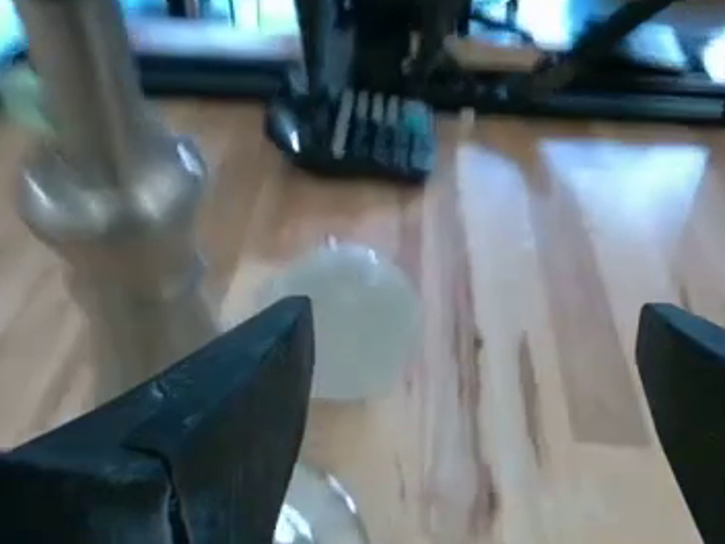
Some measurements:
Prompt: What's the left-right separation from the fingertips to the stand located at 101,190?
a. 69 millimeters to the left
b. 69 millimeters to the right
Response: a

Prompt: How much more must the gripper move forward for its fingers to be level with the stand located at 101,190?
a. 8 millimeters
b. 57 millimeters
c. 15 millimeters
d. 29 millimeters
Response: d

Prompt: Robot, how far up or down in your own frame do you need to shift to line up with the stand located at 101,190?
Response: 14 millimeters up.

